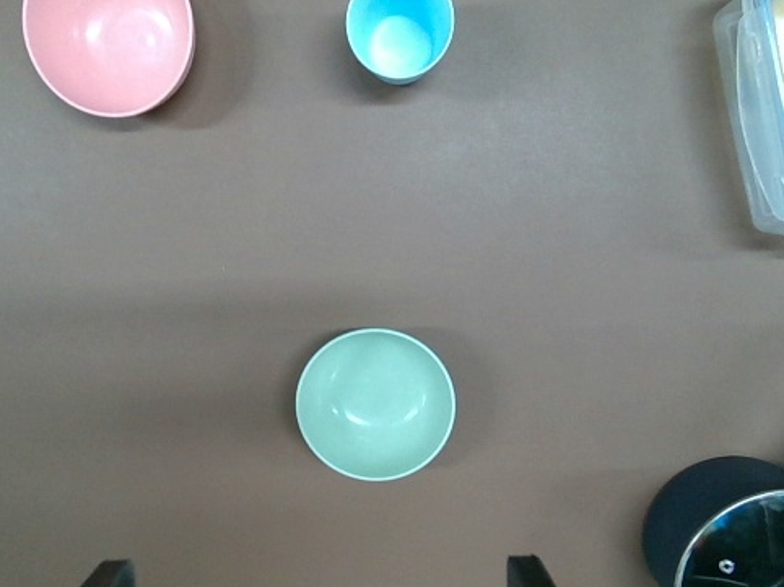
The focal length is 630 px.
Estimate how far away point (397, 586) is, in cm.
62.9
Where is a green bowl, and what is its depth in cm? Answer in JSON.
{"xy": [373, 394], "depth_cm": 58.3}
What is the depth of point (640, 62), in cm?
51.4
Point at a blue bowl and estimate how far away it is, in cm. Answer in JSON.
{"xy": [399, 12], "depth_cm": 51.0}
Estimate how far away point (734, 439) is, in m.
0.575
